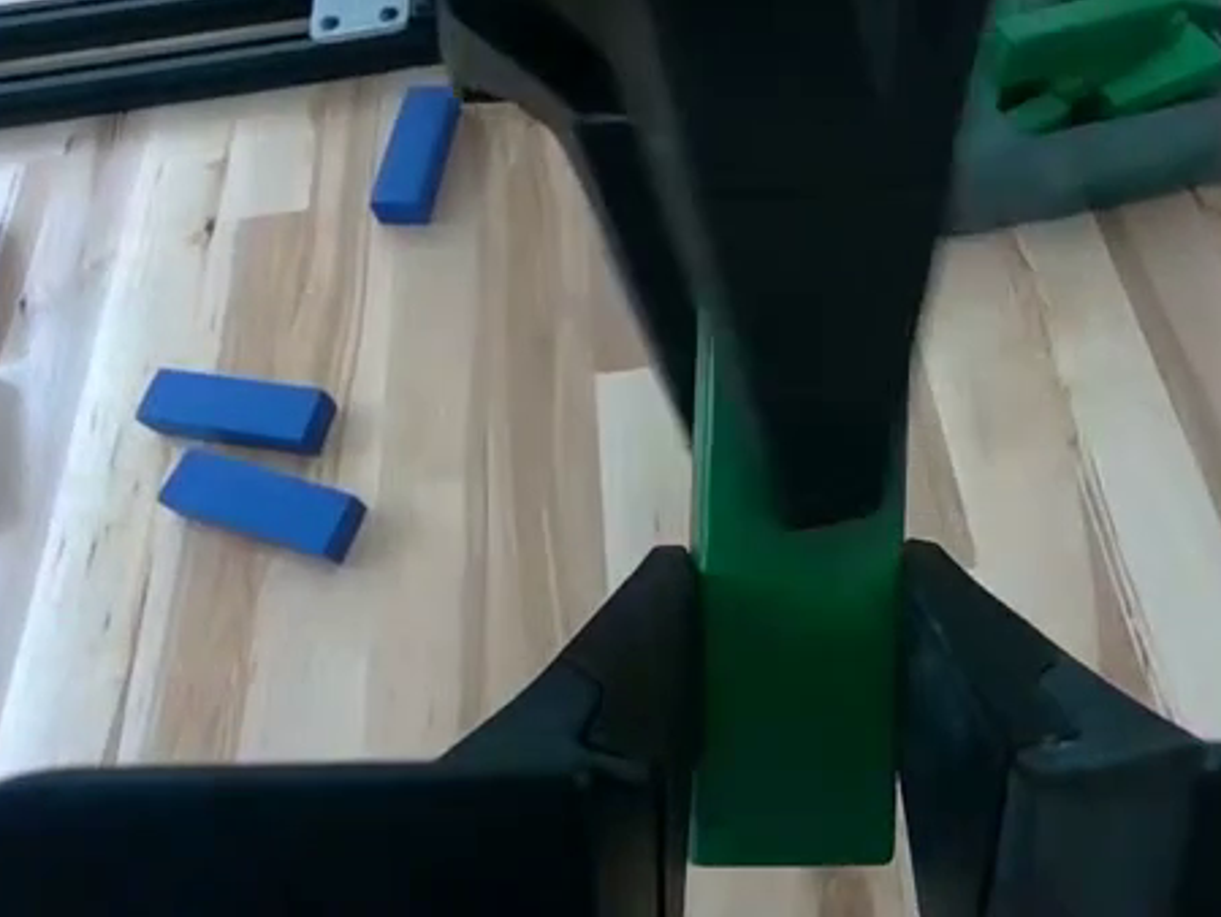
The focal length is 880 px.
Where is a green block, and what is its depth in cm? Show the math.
Position in the image: (793, 720)
Endpoints: (704, 600), (897, 603)
Size in pixels = √((897 - 704)² + (603 - 600)²) = 193 px
Real size ≈ 2.1 cm
Distance from the camera = focal length × real size / size in pixels = 880 × 2.1 / 193 = 9.6 cm
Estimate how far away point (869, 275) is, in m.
0.080
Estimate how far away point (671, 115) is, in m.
0.073
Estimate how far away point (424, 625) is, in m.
0.319
